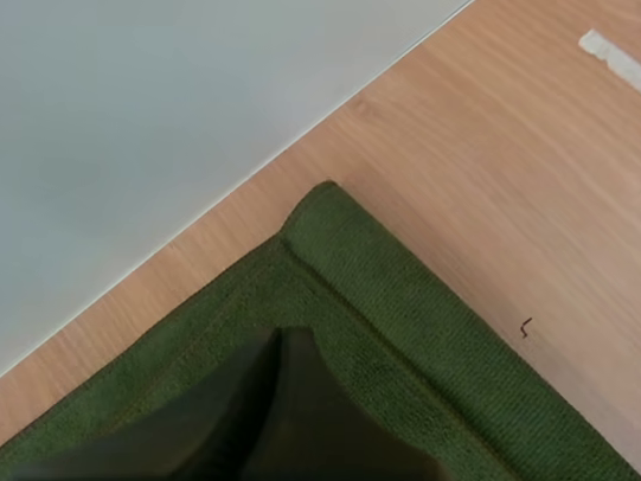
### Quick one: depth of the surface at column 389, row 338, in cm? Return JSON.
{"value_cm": 21.2}

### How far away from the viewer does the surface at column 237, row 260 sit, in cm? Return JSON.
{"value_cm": 24.2}

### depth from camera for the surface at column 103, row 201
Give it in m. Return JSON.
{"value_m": 0.199}

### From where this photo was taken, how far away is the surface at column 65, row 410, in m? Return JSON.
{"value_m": 0.238}

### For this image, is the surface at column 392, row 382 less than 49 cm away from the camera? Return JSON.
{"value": true}

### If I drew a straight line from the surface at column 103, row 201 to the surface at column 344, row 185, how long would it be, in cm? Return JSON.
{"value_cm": 11.4}

